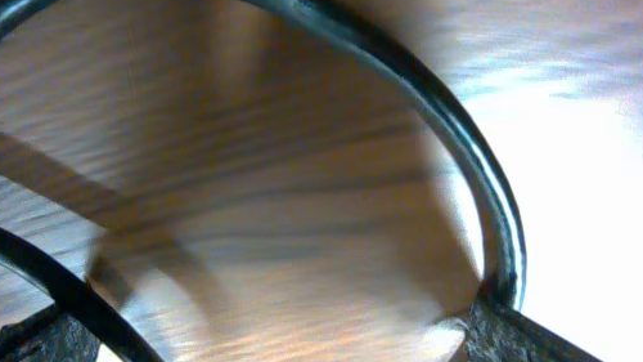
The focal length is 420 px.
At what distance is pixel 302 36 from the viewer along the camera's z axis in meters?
0.071

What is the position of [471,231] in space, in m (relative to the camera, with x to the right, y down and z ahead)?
(0.032, 0.011, 0.092)

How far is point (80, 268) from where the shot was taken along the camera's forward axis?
0.295 feet

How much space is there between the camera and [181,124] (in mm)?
77

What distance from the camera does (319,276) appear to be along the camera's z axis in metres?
0.096

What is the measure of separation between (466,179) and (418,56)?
28 millimetres

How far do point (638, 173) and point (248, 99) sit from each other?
0.259 ft

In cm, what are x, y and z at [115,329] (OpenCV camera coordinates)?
(-4.3, 3.1, 8.4)

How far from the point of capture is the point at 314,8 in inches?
2.63

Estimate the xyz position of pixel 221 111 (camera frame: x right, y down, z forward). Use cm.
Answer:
(-1.9, -1.3, 7.6)

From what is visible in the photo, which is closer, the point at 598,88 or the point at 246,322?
the point at 598,88

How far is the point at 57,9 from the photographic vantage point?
0.219ft

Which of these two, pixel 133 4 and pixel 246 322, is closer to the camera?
pixel 133 4

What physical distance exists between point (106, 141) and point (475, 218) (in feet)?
0.253

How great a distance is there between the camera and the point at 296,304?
0.099 metres

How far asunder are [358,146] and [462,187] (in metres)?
0.024

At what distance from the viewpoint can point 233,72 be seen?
7.4 cm

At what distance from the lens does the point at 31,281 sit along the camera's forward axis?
0.263 feet

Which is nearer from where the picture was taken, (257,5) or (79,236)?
(257,5)

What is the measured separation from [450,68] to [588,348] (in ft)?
0.272

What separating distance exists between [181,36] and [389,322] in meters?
0.079
